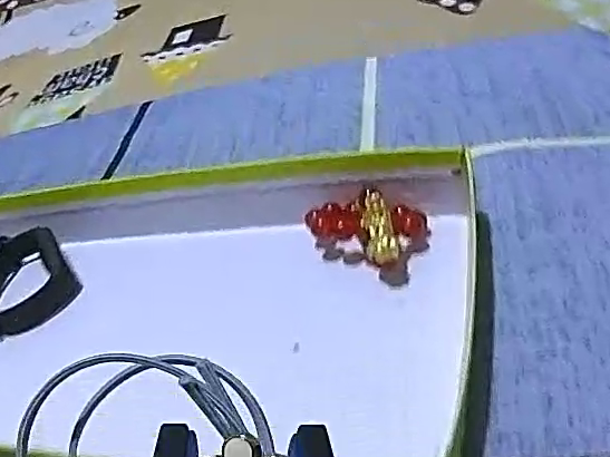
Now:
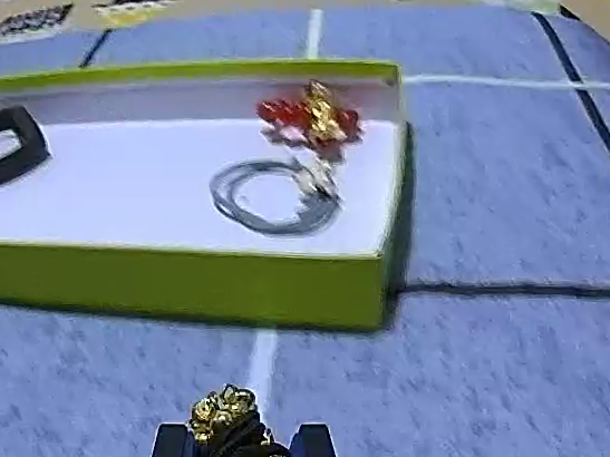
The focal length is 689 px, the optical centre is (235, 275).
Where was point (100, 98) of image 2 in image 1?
[131, 211]
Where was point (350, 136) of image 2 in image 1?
[417, 244]
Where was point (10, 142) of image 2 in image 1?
[37, 274]
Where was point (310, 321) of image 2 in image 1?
out of view
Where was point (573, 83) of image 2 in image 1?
out of view
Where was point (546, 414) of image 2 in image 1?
out of view
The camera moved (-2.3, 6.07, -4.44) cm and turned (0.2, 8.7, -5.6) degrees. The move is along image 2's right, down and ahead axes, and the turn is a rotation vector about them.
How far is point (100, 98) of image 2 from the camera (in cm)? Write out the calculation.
In image 1: (131, 211)
Lens distortion: too large to triangulate
Depth by eye ≈ 37.1 cm
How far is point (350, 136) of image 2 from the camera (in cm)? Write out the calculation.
In image 1: (417, 244)
Lens distortion: small
With the camera's turn undone = (417, 244) rotated by (-0.2, -8.7, 5.6) degrees = (311, 260)
Disparity in y = 260 − 136 = 124 px
Pixels from centre = 260 − 275 = -15 px
Depth = (focal length × move down − pixels from centre × move ahead) ÷ disparity = (689 × 6.07 − (-15) × (-4.44)) ÷ 124 = (4182.23 − 66.6) ÷ 124 = 4115.63 ÷ 124 = 33.2 cm
